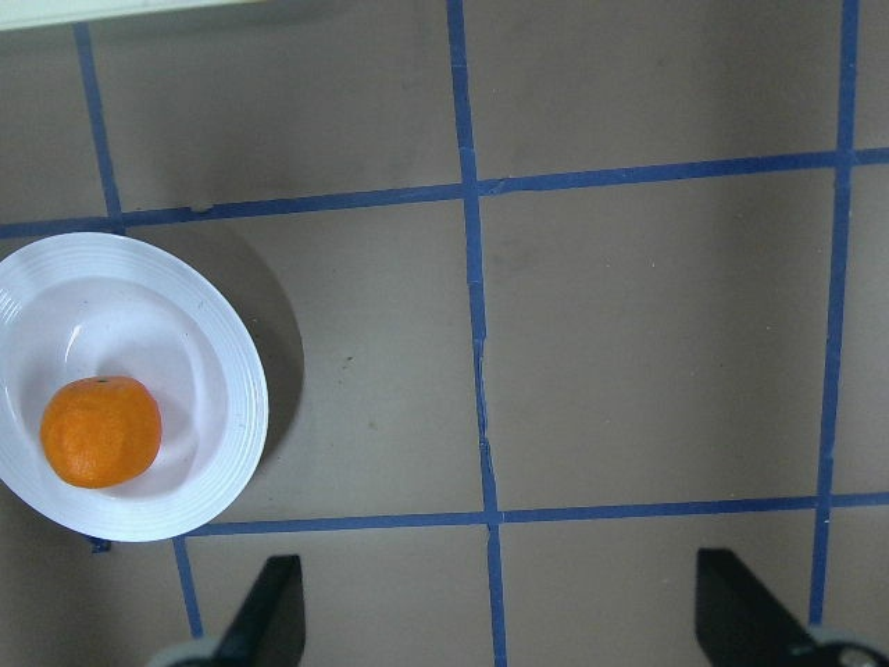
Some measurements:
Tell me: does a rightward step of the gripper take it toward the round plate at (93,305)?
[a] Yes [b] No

b

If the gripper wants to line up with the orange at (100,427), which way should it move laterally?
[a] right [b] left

b

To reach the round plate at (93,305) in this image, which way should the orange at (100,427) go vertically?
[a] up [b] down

a

